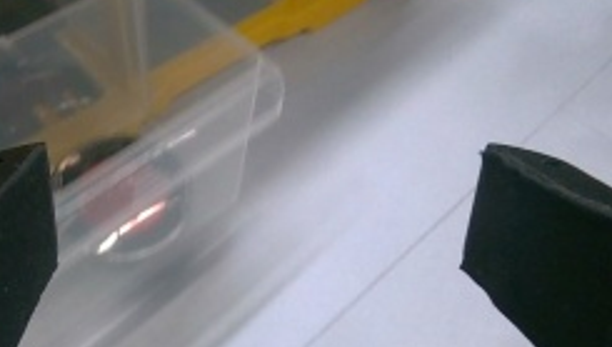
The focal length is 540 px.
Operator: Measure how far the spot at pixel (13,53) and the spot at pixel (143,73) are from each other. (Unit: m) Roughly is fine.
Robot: 0.06 meters
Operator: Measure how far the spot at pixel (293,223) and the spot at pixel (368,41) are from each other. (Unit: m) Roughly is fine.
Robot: 0.15 meters
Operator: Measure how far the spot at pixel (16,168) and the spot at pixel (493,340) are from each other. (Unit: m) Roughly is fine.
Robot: 0.22 meters
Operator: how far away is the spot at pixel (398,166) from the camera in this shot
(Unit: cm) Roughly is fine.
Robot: 30 centimeters
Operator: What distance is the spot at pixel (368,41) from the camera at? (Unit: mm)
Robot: 365 millimeters
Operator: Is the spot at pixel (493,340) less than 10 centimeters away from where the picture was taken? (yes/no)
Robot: no
